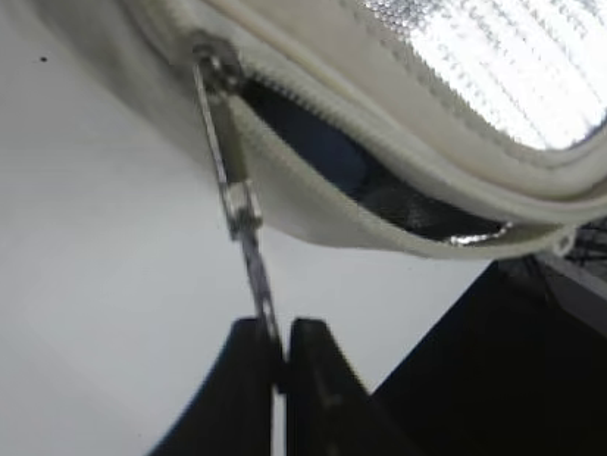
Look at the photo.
between the point at (576, 187) and the point at (24, 434) which is further from camera The point at (24, 434)
Is the cream zipper near (409, 169) in front of the point at (75, 161), as seen from the camera? Yes
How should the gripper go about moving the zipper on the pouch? Hold the pull tab firmly and draw it gently along the line of the teeth while keeping the pouch steady.
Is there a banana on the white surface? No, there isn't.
What's the distance between the point at (75, 161) and the cream zipper near (409, 169)? I need it in millimeters. About 147 millimetres
How far is the point at (471, 71) from me, looking through this camera? I need it in millimeters. About 134 millimetres
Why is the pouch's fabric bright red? It isn't red; it's cream or off-white.
